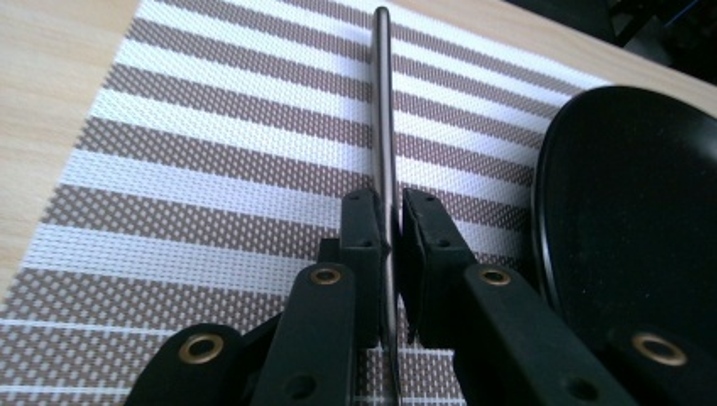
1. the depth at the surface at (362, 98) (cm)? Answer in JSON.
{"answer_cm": 14.6}
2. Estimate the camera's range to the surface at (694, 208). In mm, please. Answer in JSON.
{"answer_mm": 170}
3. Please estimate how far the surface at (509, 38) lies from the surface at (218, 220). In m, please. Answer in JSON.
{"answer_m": 0.191}
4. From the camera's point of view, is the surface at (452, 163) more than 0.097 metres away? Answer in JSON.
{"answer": true}
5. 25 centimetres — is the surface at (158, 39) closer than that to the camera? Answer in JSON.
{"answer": true}
